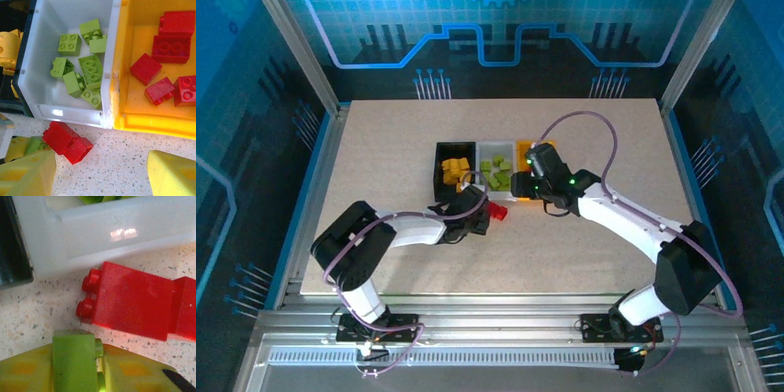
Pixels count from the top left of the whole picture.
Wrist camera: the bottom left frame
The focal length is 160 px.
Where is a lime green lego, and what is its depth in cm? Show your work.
Location: (73, 359)
Endpoints: (52, 361), (96, 361)
Span in pixels = 96 - 52 = 44 px
Actual span ~ 1.9 cm
Depth = focal length * actual span / span in pixels = 160 * 1.9 / 44 = 6.9 cm
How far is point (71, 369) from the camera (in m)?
0.07
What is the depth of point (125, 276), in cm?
7.8
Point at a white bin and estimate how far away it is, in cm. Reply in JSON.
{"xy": [109, 232], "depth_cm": 7.1}
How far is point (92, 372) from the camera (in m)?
0.07
